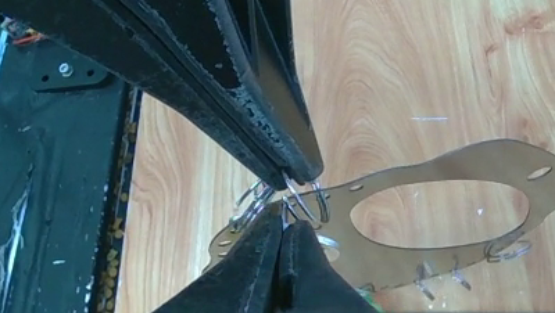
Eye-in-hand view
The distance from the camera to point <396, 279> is 0.352 m.
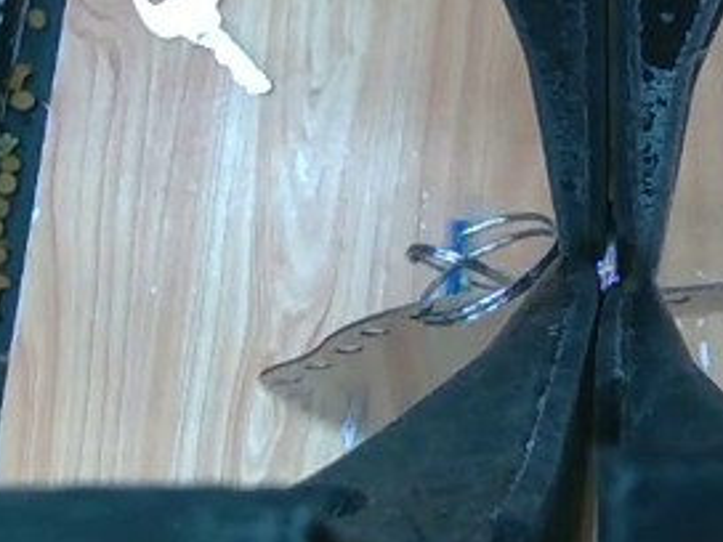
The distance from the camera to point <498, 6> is 0.381 m.
